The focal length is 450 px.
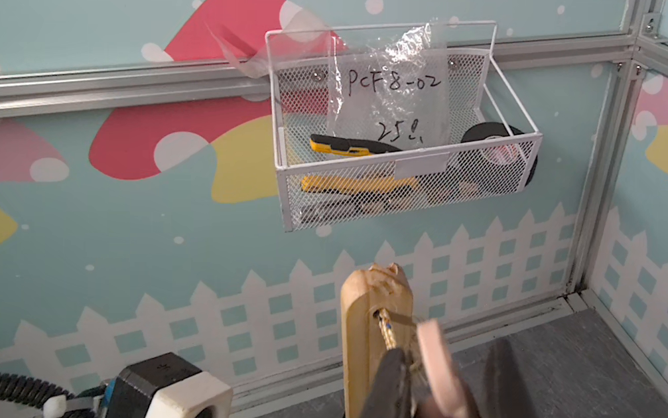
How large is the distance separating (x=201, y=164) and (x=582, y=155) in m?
0.539

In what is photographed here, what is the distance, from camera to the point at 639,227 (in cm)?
60.9

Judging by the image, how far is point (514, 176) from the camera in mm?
432

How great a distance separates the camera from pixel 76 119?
0.495 metres

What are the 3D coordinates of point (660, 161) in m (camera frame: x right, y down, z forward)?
(0.456, -0.056, 0.541)

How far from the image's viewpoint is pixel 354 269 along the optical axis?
2.204 ft

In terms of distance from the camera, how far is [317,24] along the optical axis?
1.494ft

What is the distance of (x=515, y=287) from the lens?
769 millimetres

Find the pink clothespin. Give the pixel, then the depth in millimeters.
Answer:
(442, 385), 86 millimeters

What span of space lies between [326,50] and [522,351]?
50.8 centimetres

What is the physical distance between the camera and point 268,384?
737 millimetres

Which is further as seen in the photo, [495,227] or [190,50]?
[495,227]

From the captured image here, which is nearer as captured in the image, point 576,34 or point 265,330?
point 576,34

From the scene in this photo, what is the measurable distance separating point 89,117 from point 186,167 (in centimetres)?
9.8

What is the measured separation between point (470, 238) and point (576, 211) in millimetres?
198

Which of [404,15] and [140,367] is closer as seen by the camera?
[140,367]

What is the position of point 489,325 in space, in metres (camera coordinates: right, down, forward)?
(0.258, 0.178, 0.729)

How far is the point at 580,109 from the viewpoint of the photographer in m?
0.584
